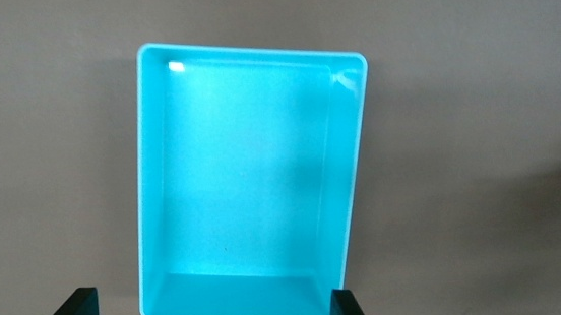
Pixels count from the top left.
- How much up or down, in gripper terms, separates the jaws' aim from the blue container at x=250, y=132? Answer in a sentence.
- In the eye-in-hand camera, the up/down gap between the gripper's aim and the blue container is 70 mm up.
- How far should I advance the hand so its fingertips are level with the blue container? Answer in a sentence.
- The forward distance from the fingertips along the gripper's axis to the blue container is 374 mm.
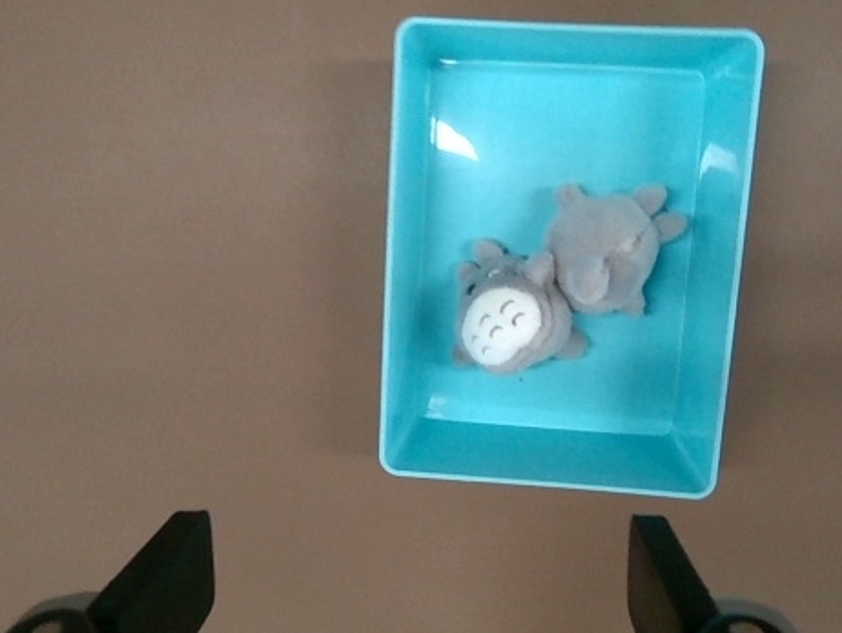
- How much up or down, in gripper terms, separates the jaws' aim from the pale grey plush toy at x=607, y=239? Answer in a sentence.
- In the eye-in-hand camera, the up/down gap between the gripper's aim and the pale grey plush toy at x=607, y=239 is 67 mm up.
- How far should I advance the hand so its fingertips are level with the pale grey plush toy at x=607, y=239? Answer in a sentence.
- The forward distance from the fingertips along the gripper's axis to the pale grey plush toy at x=607, y=239 is 360 mm.
